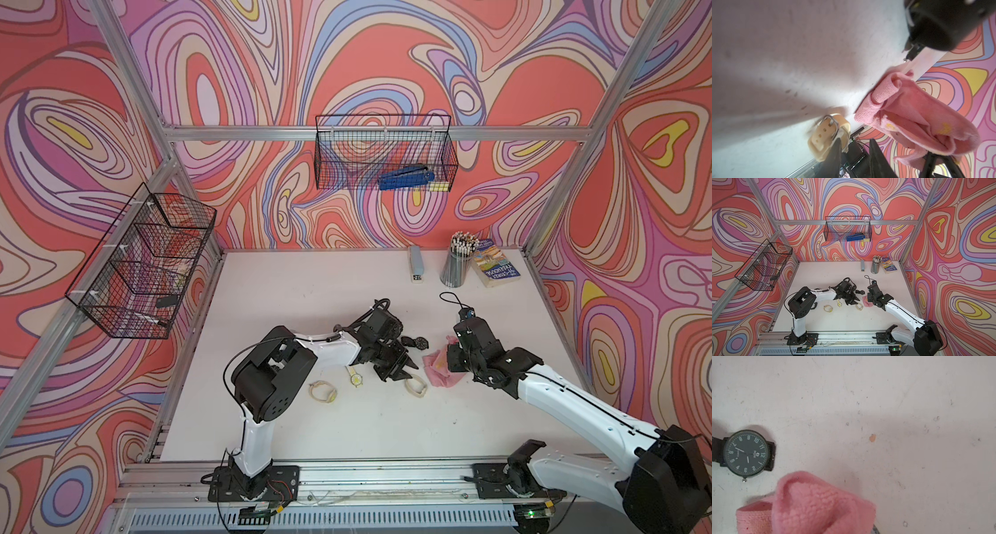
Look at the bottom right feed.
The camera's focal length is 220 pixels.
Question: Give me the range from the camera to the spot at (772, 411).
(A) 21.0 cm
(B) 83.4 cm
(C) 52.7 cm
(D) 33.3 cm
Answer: (A)

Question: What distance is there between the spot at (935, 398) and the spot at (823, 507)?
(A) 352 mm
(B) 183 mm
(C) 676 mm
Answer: (B)

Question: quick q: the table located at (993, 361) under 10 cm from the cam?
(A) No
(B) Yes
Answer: (A)

